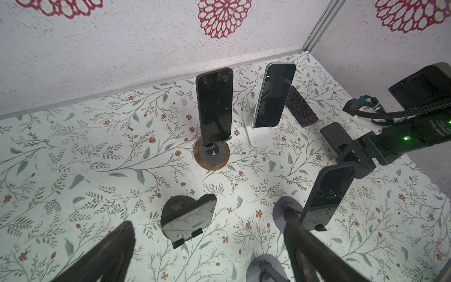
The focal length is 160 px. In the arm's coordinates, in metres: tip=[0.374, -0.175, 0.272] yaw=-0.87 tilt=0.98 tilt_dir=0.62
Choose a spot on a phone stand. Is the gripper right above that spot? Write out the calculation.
Phone stand: at (212, 157)
Where the gripper would land: (196, 232)
Offset right in the image ≈ 0.034 m
Offset up in the image ≈ 0.155 m
Image right, in the arm's axes = (cos(yaw), sin(yaw)) = (cos(-0.87), sin(-0.87)) = (0.645, -0.764)
Image up, in the arm's axes = (-sin(yaw), cos(yaw)) = (0.764, 0.645)
Move = offset right * image right + offset up * image up = 0.034 * (0.645, -0.764) + 0.155 * (0.764, 0.645) = (0.140, 0.074) m
New position = tip + move = (0.374, -0.175) + (0.140, 0.074) = (0.514, -0.101) m
Length of the move = sqrt(0.140^2 + 0.074^2) = 0.158 m
Lined up (within 0.02 m)? 0.158 >= 0.02, so no
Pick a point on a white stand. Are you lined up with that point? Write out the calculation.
White stand: at (260, 135)
Where the gripper would land: (196, 232)
Offset right in the image ≈ 0.175 m
Offset up in the image ≈ 0.225 m
Image right, in the arm's axes = (cos(yaw), sin(yaw)) = (cos(-0.87), sin(-0.87)) = (0.645, -0.764)
Image up, in the arm's axes = (-sin(yaw), cos(yaw)) = (0.764, 0.645)
Move = offset right * image right + offset up * image up = 0.175 * (0.645, -0.764) + 0.225 * (0.764, 0.645) = (0.285, 0.011) m
New position = tip + move = (0.374, -0.175) + (0.285, 0.011) = (0.659, -0.164) m
Length of the move = sqrt(0.285^2 + 0.011^2) = 0.285 m
Lined up (within 0.02 m)? 0.285 >= 0.02, so no
